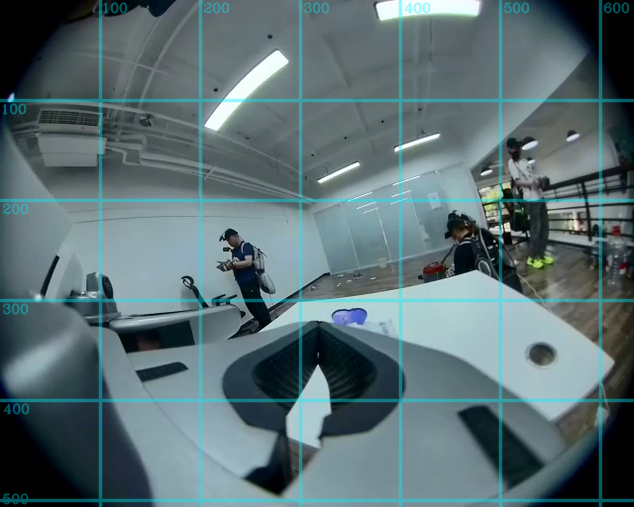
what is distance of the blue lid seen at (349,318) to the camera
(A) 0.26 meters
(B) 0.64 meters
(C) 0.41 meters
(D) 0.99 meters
C
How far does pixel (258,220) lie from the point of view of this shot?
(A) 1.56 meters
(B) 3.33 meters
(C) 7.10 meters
B
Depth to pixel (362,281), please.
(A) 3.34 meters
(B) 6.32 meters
A
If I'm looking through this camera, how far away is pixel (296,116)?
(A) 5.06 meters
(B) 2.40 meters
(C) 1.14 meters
B
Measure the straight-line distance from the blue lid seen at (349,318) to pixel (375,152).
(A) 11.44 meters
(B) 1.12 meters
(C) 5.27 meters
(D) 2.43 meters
C
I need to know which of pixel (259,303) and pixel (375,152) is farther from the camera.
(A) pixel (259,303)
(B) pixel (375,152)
B
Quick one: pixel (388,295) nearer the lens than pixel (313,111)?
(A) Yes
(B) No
A
